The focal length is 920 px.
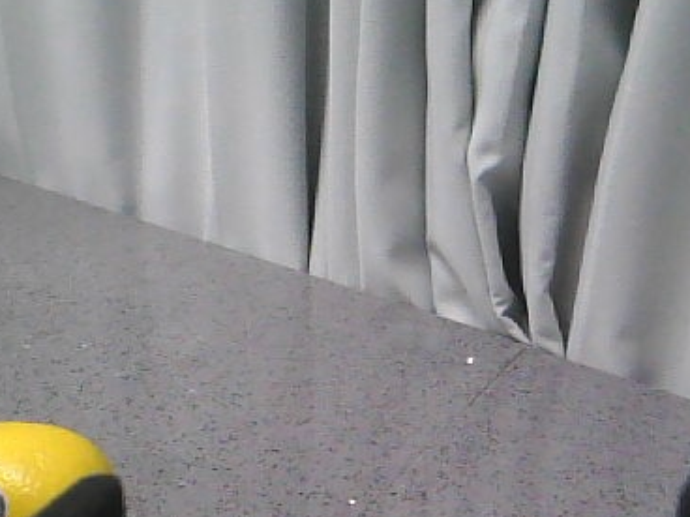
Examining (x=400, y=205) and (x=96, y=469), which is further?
(x=400, y=205)

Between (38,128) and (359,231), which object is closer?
(359,231)

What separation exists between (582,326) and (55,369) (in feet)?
1.178

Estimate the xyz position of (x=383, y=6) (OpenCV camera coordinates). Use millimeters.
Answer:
(27, -173, 638)

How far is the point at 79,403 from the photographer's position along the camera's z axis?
57.8 centimetres

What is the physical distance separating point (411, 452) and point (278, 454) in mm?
79

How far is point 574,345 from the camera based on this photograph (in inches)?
25.84

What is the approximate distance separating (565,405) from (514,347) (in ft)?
0.266

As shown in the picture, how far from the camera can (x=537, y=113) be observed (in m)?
0.602

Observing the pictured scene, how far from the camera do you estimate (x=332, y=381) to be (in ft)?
2.021

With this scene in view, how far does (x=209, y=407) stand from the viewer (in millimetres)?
580

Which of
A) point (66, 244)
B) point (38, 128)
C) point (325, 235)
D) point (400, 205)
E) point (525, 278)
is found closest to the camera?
point (525, 278)

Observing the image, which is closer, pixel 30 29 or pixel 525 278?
pixel 525 278

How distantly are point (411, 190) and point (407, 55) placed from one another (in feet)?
0.334

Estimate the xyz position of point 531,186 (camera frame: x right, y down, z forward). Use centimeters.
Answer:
(12.7, -4.9, 62.1)

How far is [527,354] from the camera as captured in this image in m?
0.662

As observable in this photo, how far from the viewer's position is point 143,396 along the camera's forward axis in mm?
588

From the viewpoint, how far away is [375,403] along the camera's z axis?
1.941 feet

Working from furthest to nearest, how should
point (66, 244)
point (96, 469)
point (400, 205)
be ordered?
point (66, 244)
point (400, 205)
point (96, 469)

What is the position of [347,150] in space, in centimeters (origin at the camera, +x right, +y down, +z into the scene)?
(0.2, -8.2, 70.4)

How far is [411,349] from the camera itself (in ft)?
2.173

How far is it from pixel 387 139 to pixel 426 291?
0.128 metres

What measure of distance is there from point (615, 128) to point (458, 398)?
0.668 ft
